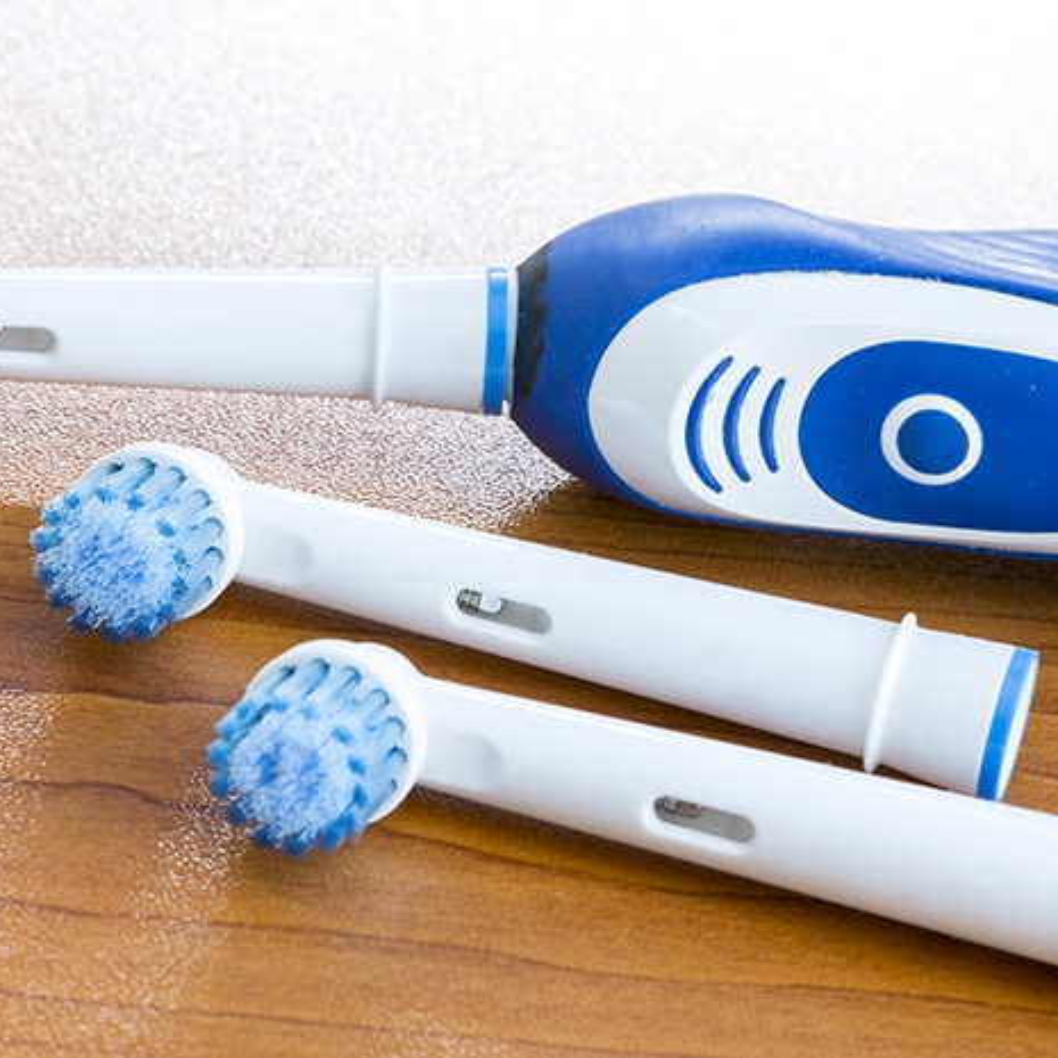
**Question:** Exceeds 3 centimetres in width: the round brush head at (319, 747)? Answer yes or no.
**Answer:** no

